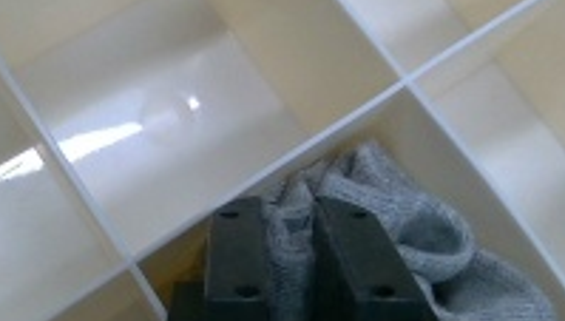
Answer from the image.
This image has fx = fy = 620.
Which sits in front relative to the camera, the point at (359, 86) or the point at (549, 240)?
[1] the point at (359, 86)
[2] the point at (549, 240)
1
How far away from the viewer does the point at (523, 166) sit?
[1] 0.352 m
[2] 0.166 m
2
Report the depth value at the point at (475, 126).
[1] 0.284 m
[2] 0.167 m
2
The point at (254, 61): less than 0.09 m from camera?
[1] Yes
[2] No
2
